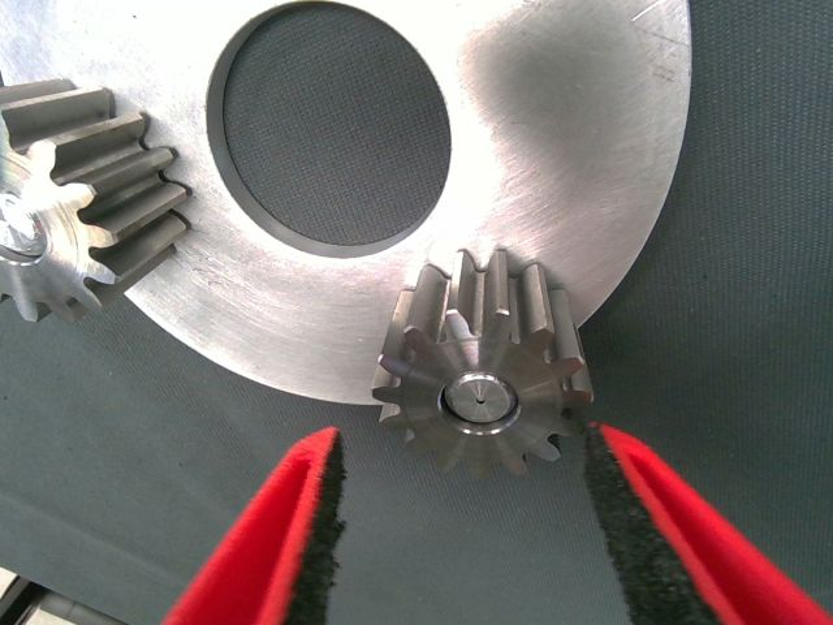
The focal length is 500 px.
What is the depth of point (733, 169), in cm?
9.9
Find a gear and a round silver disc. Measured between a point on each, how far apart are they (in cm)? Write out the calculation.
Gear: pixel (87, 224), depth ≈ 8.4 cm
Round silver disc: pixel (565, 91), depth ≈ 9.0 cm
Difference across the image ≈ 8.6 cm
Depth difference = 9.0 - 8.4 = 0.6 cm
Total distance = √(difference across the image² + depth difference²) = √(8.6² + 0.6²) = 8.6 cm
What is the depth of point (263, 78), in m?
0.099
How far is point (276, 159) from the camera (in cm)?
10.8
